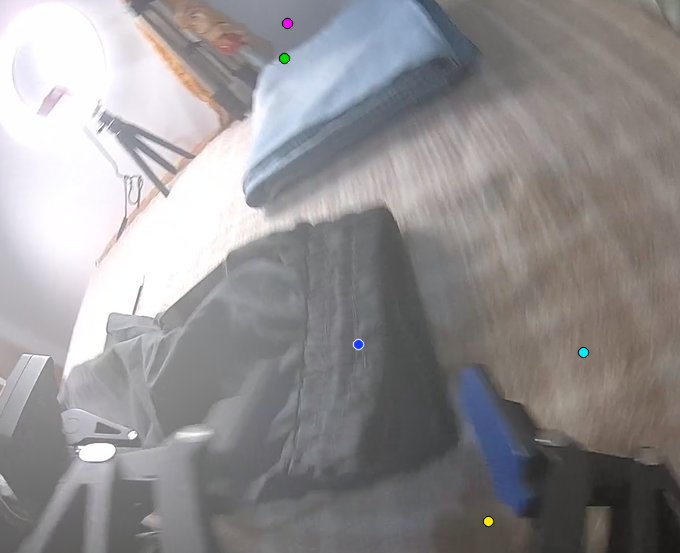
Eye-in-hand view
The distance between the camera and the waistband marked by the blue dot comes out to 171 mm.
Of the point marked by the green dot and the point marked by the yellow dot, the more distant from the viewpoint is the point marked by the green dot.
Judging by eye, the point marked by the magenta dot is 453 mm from the camera.
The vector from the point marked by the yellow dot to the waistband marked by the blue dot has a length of 106 mm.
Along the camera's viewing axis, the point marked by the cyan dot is 126 mm out.
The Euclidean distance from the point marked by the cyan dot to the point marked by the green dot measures 490 mm.
